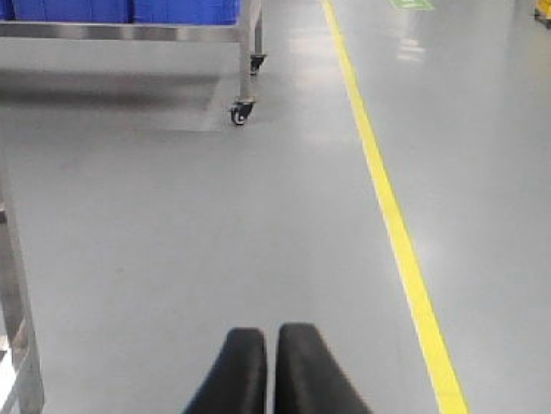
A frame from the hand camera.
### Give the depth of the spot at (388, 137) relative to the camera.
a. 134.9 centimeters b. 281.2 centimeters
b

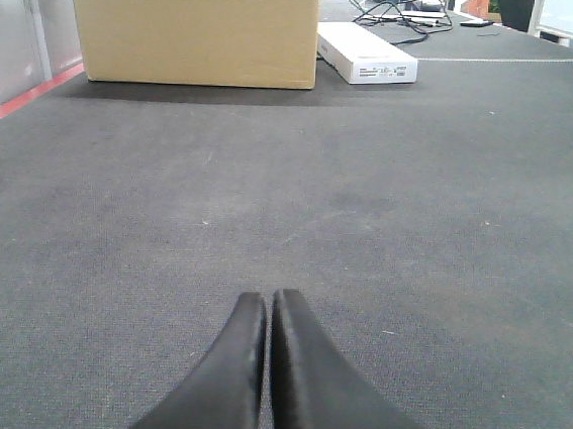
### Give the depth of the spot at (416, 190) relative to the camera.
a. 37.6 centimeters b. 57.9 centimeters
b

